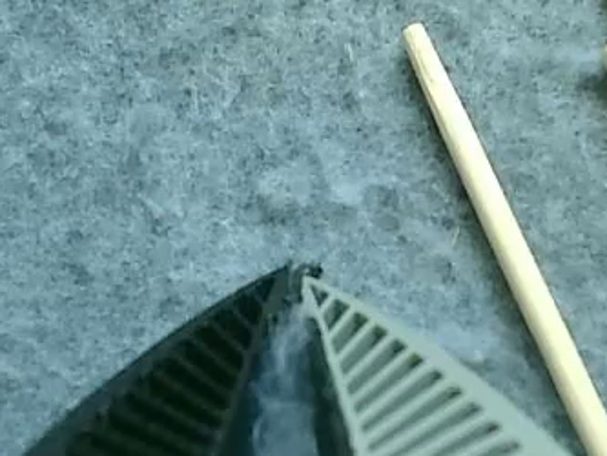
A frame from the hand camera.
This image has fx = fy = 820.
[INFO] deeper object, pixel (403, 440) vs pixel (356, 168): Pixel (356, 168).
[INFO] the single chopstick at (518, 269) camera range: 13.8cm.
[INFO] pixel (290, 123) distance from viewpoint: 15.0cm.
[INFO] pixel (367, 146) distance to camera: 14.7cm.
